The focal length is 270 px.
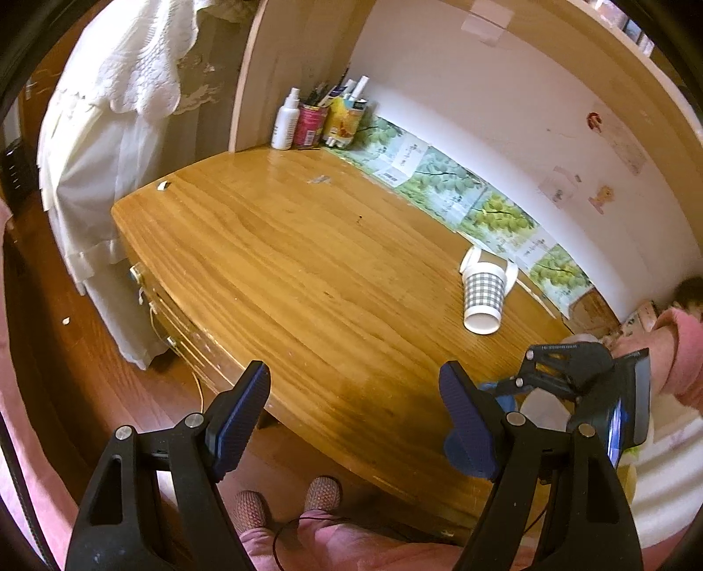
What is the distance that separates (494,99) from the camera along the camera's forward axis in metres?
0.37

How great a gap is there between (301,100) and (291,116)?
0.171 feet

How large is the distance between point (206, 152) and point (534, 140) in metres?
0.67

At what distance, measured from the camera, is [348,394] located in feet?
0.81

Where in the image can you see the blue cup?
(508, 402)

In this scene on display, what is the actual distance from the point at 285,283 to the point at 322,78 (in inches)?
18.12

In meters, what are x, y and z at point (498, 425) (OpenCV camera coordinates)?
(0.047, 0.042, 0.069)

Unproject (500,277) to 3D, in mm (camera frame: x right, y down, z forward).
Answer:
(212, -23, 343)

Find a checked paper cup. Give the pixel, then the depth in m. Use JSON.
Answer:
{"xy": [482, 294], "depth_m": 0.327}

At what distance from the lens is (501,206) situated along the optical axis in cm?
50.1

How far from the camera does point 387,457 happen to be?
0.22 meters

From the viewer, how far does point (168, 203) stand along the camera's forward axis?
30.5cm

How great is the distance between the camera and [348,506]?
718mm

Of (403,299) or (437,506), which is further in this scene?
(403,299)

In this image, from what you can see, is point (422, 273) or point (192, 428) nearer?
point (192, 428)

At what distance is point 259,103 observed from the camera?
14.83 inches

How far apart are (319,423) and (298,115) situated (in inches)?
20.57

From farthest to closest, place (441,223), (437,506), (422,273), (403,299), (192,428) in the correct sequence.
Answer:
1. (441,223)
2. (422,273)
3. (403,299)
4. (437,506)
5. (192,428)

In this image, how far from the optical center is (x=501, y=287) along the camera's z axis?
0.34 metres
